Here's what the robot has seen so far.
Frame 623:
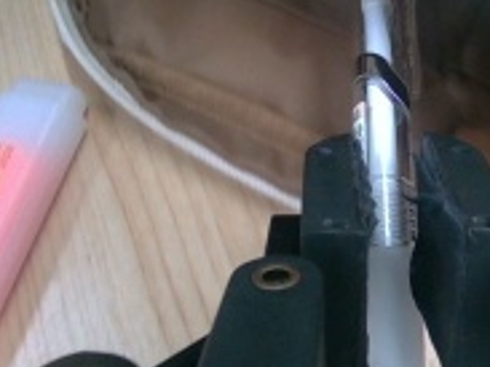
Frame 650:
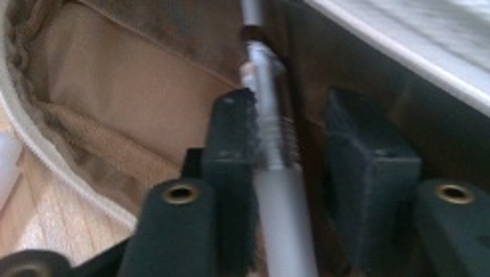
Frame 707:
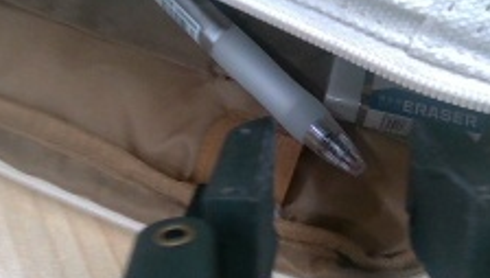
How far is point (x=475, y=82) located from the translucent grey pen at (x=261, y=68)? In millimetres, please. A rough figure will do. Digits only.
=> 67
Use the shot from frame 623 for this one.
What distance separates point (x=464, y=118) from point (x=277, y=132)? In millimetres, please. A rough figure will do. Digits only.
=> 50
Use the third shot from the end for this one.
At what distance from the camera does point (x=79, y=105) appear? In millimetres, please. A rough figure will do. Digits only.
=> 170
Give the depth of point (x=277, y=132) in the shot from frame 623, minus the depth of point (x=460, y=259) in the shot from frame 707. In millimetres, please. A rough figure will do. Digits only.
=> 84
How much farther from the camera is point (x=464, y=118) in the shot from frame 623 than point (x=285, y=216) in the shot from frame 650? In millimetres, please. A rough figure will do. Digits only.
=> 58
